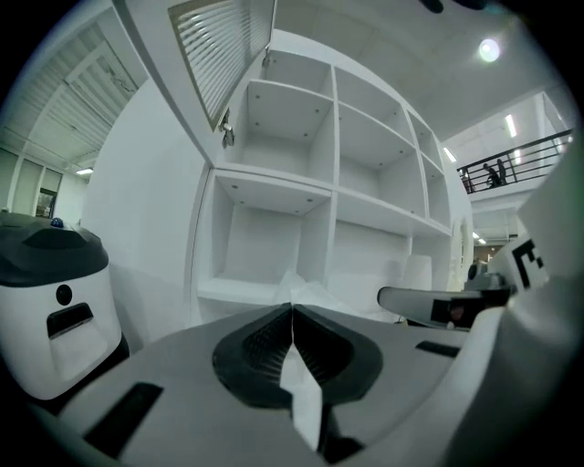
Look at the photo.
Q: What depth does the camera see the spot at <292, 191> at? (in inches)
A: 11.8in
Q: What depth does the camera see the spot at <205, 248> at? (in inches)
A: 10.5in
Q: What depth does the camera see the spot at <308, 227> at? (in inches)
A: 17.1in
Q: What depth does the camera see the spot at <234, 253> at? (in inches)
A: 19.5in
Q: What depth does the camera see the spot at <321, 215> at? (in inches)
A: 13.7in
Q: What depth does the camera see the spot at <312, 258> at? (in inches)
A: 14.6in
